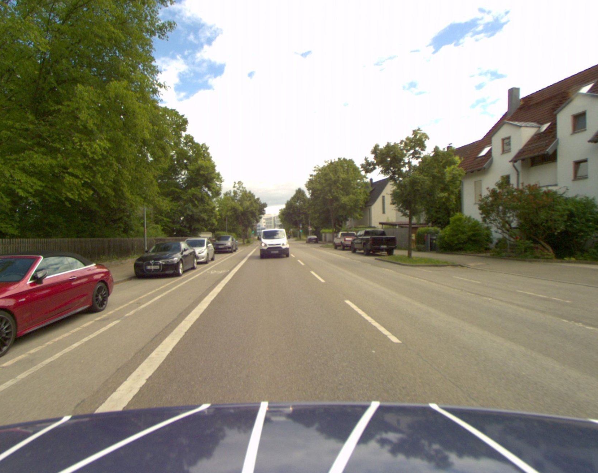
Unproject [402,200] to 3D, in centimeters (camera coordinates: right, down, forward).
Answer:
(533, -190, 1824)

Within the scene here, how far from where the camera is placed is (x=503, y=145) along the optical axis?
23.1 m

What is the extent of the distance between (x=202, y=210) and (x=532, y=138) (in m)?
28.5

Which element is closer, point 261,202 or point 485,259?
point 485,259

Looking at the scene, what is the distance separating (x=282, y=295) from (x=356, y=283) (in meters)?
3.03

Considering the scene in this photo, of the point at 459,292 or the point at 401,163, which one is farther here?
the point at 401,163

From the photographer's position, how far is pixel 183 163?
119ft

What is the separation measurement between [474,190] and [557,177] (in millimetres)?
5569

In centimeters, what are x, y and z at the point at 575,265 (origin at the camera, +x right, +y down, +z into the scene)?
(1159, 121, 1535)

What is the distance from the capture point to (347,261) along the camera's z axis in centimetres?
2004

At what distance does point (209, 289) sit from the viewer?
34.0ft

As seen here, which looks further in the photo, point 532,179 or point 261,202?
point 261,202

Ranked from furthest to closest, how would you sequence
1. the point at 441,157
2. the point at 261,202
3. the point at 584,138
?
the point at 261,202
the point at 584,138
the point at 441,157

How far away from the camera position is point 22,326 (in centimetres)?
457

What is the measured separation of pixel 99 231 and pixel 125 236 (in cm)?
237

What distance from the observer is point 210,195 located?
3953cm

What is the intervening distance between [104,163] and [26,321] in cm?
803

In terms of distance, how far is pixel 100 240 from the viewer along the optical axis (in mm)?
15110

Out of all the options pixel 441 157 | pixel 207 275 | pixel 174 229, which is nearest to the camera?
pixel 207 275

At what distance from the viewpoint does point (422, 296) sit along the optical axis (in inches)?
352

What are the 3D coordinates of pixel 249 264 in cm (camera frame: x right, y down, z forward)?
(-299, 161, 1862)

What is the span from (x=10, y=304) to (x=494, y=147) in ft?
87.6

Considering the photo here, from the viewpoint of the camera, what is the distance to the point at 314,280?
11.9m
